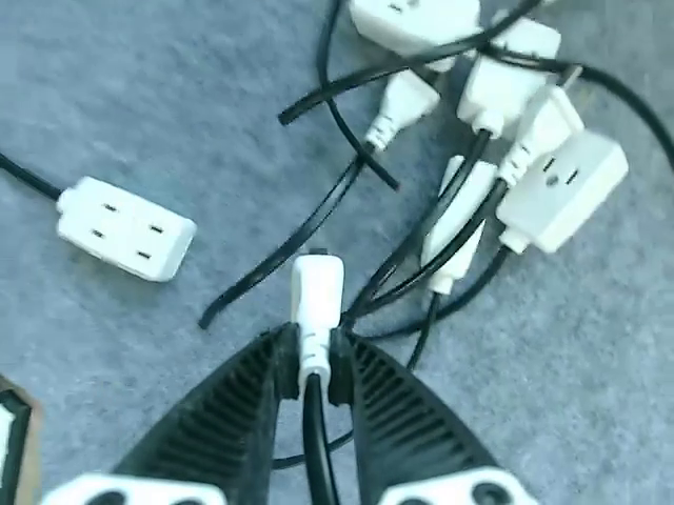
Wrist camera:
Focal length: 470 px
Input: What is the maximum extent of the lone socket block located at 126,227?
[A] 58 mm [B] 37 mm [C] 91 mm [D] 24 mm
Output: A
Input: How much is the width of the lone socket block located at 126,227?
[A] 6 mm [B] 17 mm [C] 10 mm [D] 31 mm
Output: D
Input: Which object lies further away from the lens, the lone socket block located at 126,227 or the white plug located at 317,289?
[A] the lone socket block [B] the white plug
Output: A
